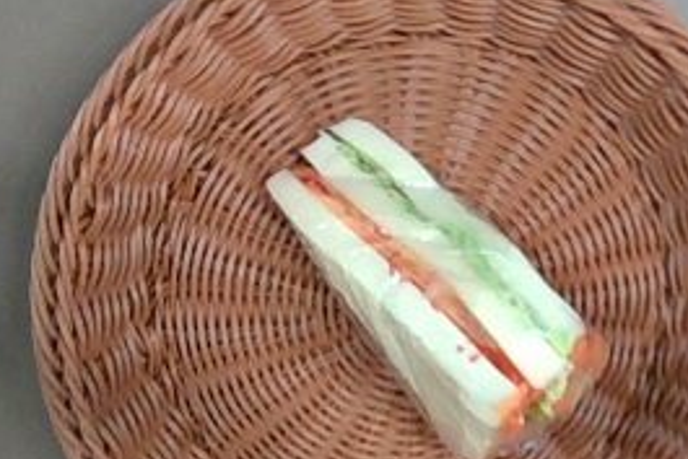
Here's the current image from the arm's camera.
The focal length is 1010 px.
Measure the width of the sandwich from the image. A rough figure will do.

approximately 6 centimetres

